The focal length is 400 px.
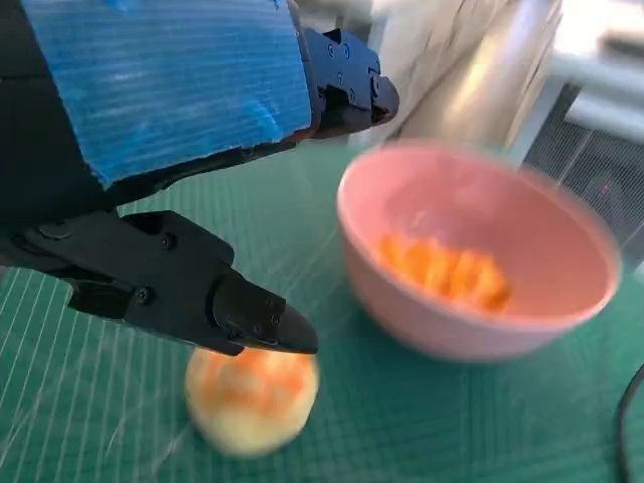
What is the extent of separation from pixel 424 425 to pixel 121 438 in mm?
187

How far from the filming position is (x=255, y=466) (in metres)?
0.224

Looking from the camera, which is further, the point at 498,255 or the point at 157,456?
the point at 498,255

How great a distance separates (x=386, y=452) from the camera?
0.242 meters

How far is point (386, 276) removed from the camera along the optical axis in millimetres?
224

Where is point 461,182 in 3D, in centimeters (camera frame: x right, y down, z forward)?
(12.8, -5.6, 35.8)

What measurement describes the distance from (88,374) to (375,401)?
188 millimetres

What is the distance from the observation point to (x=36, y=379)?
0.793 feet

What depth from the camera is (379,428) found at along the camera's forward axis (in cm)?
25.3

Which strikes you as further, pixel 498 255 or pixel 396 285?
pixel 498 255

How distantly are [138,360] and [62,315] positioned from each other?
0.069 m

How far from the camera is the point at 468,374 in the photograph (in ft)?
0.970

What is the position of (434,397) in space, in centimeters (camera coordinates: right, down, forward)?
(8.0, 10.8, 27.6)

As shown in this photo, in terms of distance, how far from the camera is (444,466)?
24.1 cm

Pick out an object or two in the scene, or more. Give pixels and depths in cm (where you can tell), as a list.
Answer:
- bun [253,397]
- bowl [473,333]: 21.7 cm

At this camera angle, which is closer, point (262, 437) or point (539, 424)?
point (262, 437)

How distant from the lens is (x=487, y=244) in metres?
0.353

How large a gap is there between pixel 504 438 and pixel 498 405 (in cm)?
2.4
